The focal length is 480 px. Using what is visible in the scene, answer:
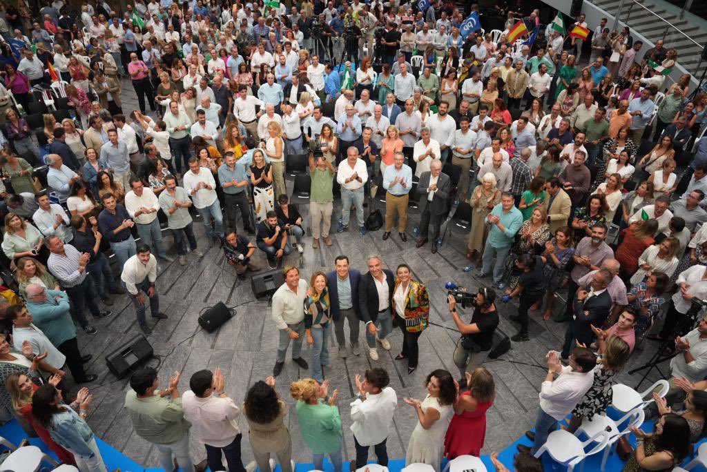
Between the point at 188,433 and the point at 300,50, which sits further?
the point at 300,50

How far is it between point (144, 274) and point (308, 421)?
9.81ft

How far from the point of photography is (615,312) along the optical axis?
523cm

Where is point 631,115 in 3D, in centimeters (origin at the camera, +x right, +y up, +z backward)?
(501, 217, -858)

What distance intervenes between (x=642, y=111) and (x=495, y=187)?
4105 millimetres

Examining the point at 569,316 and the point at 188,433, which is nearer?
the point at 188,433

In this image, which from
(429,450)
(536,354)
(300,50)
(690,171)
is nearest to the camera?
(429,450)

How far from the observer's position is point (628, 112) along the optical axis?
8.59m

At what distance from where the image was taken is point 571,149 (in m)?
7.32

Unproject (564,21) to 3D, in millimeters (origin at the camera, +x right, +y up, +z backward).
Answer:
(7406, 7552, -16703)

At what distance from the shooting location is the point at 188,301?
641 centimetres

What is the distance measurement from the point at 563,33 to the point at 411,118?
7.26 m

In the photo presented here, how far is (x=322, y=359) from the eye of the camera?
210 inches

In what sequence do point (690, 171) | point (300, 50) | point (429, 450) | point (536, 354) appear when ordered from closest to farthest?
point (429, 450) < point (536, 354) < point (690, 171) < point (300, 50)

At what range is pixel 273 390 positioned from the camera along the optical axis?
348 cm

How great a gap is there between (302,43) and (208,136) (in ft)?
21.8

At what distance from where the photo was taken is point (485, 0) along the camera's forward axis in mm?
18906

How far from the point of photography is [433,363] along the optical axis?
5480 mm

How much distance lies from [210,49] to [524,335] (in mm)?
9445

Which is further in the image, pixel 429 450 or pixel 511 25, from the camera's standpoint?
pixel 511 25

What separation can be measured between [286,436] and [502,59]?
9.84m

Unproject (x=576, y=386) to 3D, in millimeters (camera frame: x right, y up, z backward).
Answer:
(1806, -1214, -3846)

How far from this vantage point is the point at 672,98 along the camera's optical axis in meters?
8.68
